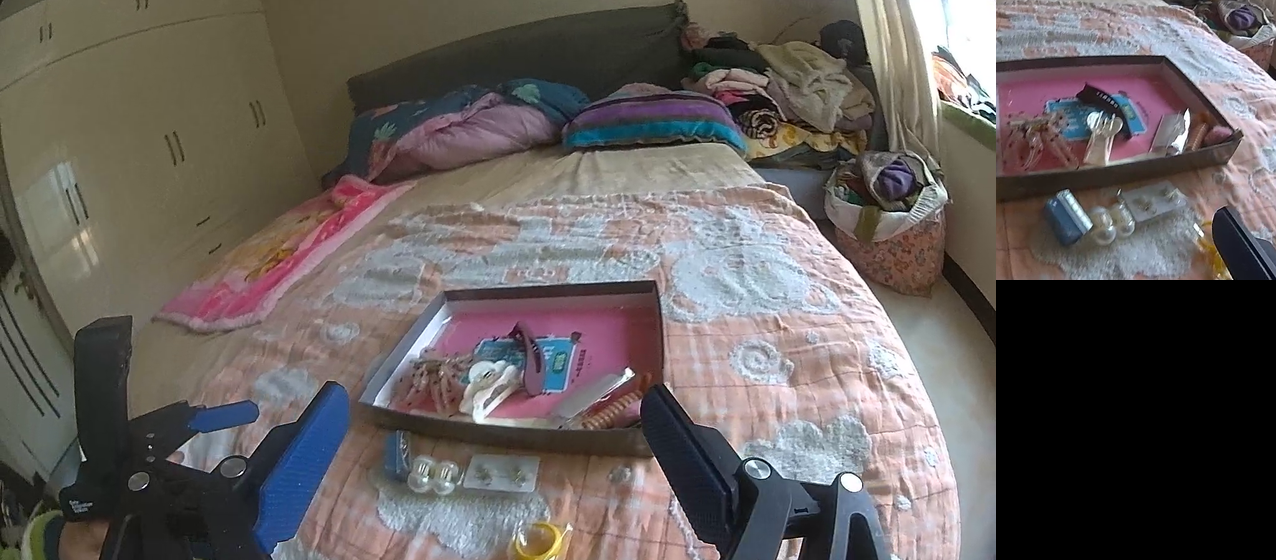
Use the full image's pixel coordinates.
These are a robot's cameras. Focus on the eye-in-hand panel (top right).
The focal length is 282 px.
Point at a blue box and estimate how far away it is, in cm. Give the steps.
Pixel: (1065, 221)
Opposite edges: (1051, 198), (1080, 238)
Apparent span = sqrt((1080 - 1051)**2 + (238 - 198)**2) = 49 px
Actual span ~ 4.3 cm
Distance from the camera = focal length * actual span / apparent span = 282 * 4.3 / 49 = 24.7 cm
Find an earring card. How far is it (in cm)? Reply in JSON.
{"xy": [1155, 202], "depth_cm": 28.8}
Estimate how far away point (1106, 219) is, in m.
0.25
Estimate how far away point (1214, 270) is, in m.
0.24
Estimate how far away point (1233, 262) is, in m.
0.09
